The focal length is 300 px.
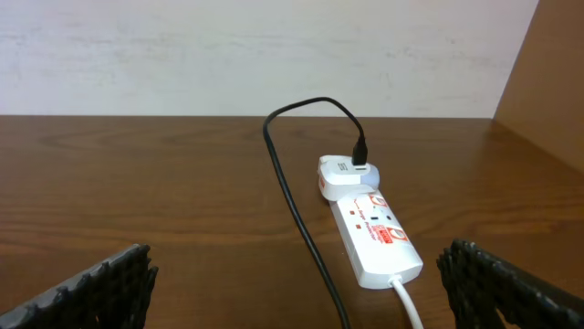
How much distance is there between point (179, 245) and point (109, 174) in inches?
7.52

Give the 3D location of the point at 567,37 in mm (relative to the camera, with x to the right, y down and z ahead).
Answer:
(478, -214, 506)

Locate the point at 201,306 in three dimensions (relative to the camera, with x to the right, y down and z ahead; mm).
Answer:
(-77, 125, 257)

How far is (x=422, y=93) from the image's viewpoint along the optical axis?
629 mm

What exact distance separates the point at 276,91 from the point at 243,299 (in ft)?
1.392

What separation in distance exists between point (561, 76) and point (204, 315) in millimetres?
670

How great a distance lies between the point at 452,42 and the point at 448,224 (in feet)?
1.311

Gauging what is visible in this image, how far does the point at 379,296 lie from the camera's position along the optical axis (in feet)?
0.891

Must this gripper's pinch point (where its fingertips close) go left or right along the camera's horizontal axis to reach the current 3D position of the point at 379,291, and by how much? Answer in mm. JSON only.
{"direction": "right", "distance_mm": 84}

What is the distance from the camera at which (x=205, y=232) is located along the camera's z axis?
1.092ft

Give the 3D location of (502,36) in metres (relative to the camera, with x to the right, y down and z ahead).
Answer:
(0.422, -0.251, 0.581)

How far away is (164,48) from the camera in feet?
1.740

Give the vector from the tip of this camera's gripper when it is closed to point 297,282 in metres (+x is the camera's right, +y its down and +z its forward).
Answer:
(0.009, 0.079, 0.186)

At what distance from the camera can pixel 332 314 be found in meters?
0.255

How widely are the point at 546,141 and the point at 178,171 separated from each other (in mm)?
648

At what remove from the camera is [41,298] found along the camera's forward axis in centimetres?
6.3

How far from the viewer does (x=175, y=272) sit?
285 millimetres

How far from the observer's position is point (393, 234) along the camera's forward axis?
1.005ft

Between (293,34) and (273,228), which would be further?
(293,34)

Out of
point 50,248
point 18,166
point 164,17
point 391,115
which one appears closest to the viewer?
point 50,248

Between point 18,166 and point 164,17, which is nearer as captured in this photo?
point 18,166

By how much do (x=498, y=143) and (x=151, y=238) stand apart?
61.0 cm

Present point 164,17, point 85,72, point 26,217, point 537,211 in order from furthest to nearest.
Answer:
1. point 85,72
2. point 164,17
3. point 537,211
4. point 26,217

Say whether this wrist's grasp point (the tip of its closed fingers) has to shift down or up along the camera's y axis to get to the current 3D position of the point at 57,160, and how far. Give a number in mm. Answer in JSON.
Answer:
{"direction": "up", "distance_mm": 39}

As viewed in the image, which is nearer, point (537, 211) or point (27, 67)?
point (537, 211)

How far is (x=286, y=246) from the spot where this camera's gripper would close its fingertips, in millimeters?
232

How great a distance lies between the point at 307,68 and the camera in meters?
0.577
